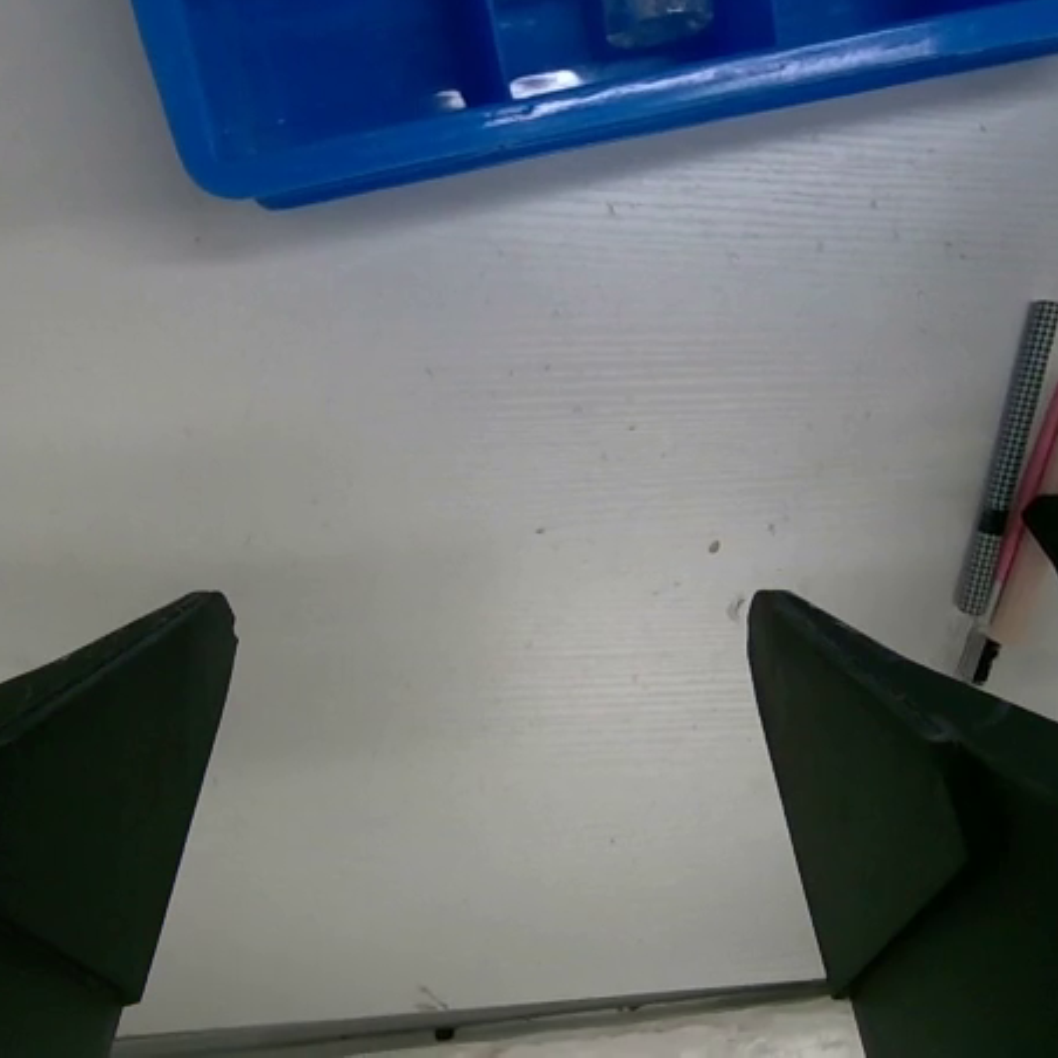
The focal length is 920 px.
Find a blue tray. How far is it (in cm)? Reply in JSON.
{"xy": [363, 69], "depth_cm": 31.2}
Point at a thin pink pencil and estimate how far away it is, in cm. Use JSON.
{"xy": [1052, 427], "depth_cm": 36.8}
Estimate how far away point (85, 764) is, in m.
0.099
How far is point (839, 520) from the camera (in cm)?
37.0
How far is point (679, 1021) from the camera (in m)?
0.414
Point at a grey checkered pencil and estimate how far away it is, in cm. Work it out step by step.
Location: (977, 576)
Opposite edges: (969, 613), (1047, 302)
Size in pixels = √((1047 − 969)² + (613 − 302)²) = 321 px
Real size ≈ 12.9 cm
Depth = focal length × real size ÷ size in pixels = 920 × 12.9 ÷ 321 = 37.0 cm
